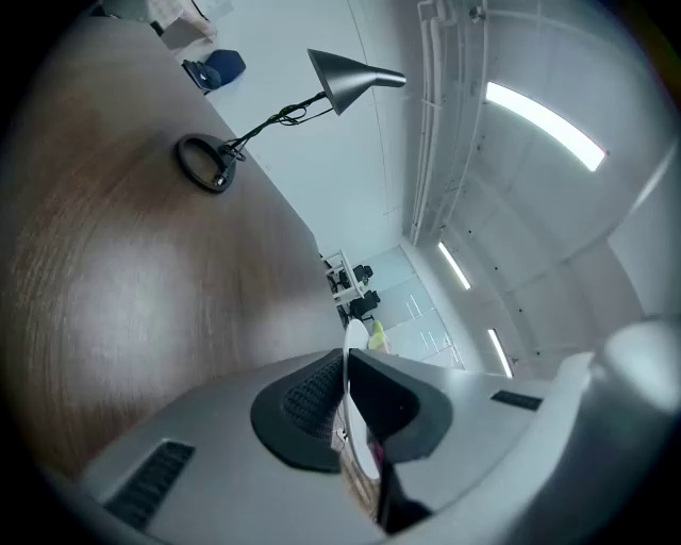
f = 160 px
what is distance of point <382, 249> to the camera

The depth is 522.6 cm.

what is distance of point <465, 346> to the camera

The depth is 336.1 cm.

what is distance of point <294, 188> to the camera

The depth is 249.8 cm.

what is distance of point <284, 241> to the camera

The depth is 52.4 cm.

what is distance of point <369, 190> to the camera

The depth is 304.2 cm.

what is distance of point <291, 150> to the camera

The depth is 195.0 cm.

